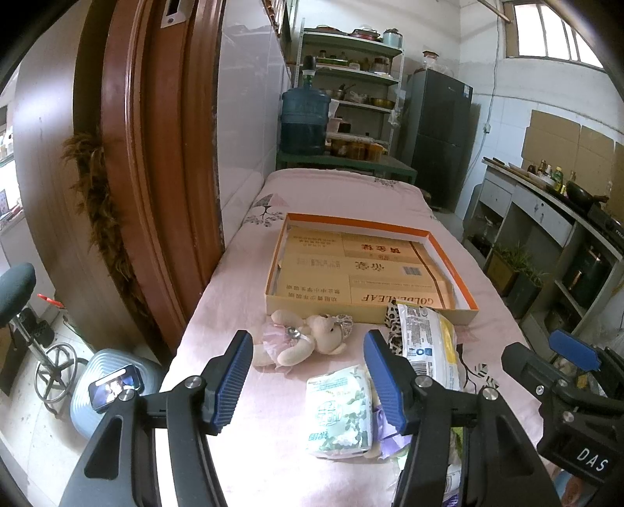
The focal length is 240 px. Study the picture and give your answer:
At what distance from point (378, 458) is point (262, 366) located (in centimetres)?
14.6

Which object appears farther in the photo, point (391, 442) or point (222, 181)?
point (222, 181)

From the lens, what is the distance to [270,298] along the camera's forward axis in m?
0.268

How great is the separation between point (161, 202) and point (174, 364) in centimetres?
19.6

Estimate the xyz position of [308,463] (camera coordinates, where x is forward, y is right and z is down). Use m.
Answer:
(0.154, -0.001, 0.160)

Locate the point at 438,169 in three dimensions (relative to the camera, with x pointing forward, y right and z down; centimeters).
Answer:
(204.3, 133.1, -105.7)

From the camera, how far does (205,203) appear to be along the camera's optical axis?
30.0 cm

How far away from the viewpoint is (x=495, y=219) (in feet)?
4.240

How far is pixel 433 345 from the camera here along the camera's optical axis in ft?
0.649

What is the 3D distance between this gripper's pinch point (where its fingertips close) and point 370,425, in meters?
0.094

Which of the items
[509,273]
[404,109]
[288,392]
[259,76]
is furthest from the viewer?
[404,109]

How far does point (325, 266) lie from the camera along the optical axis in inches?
14.45

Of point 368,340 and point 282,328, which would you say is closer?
point 368,340

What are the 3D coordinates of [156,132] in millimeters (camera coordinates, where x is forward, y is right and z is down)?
(198, -176, -161)

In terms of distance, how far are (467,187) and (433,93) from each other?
107.7 centimetres

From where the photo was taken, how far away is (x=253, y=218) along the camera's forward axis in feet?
1.627

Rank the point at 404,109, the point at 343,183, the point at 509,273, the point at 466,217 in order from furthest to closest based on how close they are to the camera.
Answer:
the point at 404,109 > the point at 466,217 > the point at 509,273 > the point at 343,183

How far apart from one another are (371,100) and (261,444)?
2.548 metres

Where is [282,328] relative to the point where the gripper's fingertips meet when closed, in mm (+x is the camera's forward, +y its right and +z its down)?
(105, -27, 22)

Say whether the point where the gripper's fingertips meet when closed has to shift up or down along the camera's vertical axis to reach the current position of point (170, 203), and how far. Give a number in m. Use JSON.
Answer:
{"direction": "up", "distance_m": 0.121}

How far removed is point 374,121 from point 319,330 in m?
2.576

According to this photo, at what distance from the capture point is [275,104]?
2.793 ft

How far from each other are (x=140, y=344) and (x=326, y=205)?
57.7 centimetres

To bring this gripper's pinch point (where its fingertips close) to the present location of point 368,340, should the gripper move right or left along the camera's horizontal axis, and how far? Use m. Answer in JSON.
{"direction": "right", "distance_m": 0.029}

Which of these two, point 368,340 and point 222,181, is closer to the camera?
point 368,340

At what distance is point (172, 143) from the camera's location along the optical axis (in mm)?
210

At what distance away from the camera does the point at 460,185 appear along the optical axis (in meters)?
2.151
